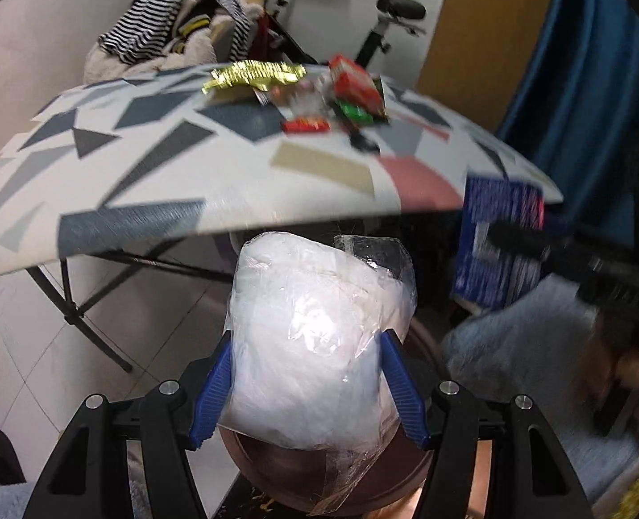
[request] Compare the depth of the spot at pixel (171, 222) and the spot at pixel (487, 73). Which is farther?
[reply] spot at pixel (487, 73)
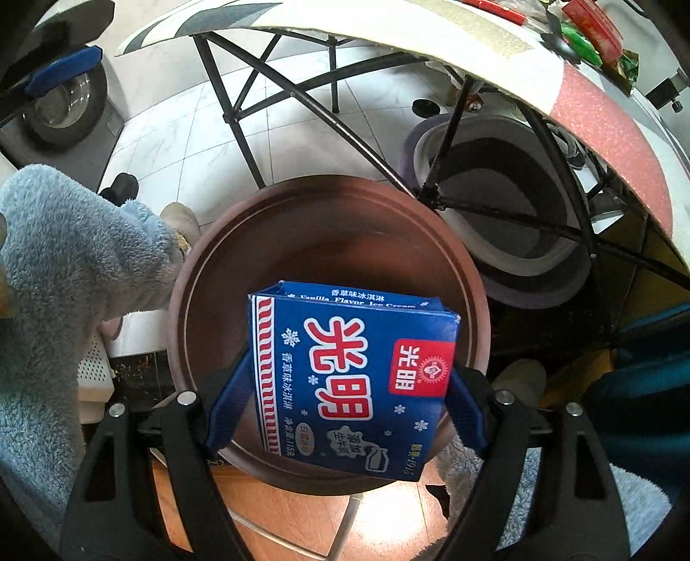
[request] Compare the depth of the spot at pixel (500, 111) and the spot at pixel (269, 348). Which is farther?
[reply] spot at pixel (500, 111)
